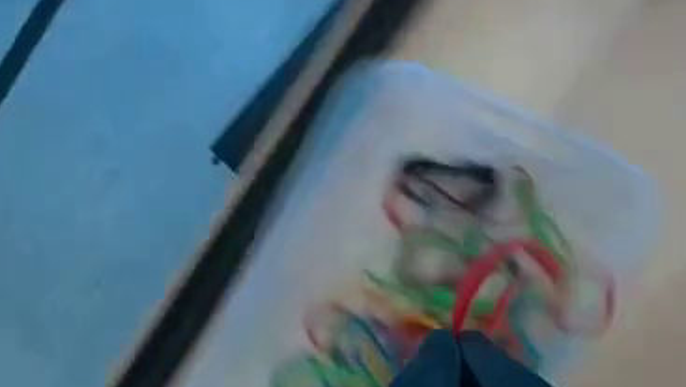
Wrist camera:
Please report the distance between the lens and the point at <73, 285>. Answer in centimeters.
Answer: Roughly 144.9 cm from the viewpoint.
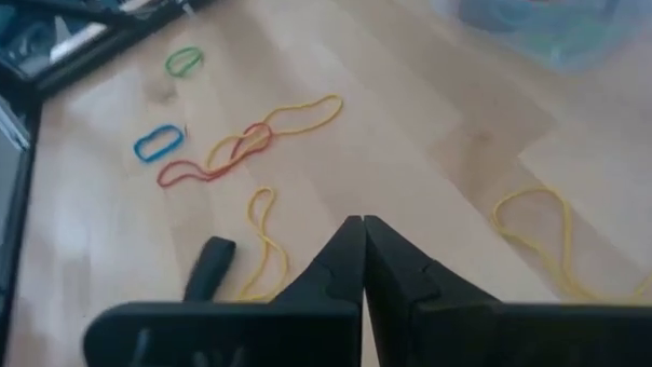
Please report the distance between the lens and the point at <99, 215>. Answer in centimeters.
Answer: Roughly 38.2 cm from the viewpoint.
